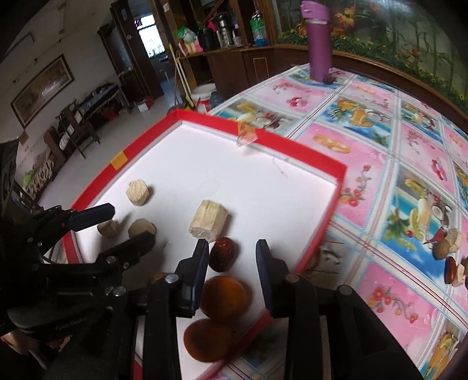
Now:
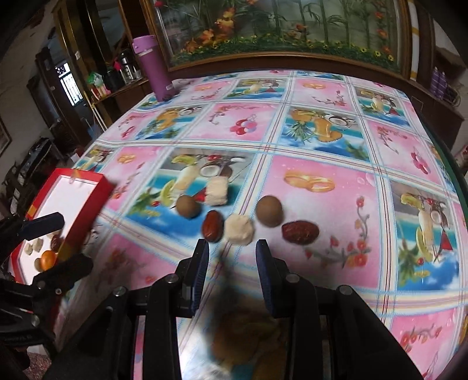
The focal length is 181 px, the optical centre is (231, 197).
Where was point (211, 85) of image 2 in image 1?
[372, 90]
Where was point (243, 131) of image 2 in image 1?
[441, 177]
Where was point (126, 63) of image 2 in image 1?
[223, 26]
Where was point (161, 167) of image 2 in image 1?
[397, 186]
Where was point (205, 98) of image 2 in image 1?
[380, 106]
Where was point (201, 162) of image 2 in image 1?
[429, 198]
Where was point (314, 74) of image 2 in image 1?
[453, 126]
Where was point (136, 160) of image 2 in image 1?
[353, 155]
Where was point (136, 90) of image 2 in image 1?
[234, 55]
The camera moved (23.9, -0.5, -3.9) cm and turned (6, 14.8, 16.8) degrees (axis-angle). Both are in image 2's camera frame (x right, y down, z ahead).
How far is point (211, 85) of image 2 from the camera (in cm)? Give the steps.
In image 1: (372, 90)
Lens distortion: too large to triangulate
Estimated depth ~ 42.8 cm
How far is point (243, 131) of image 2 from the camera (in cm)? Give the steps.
In image 1: (441, 177)
Lens distortion: too large to triangulate
Estimated depth ~ 24.5 cm
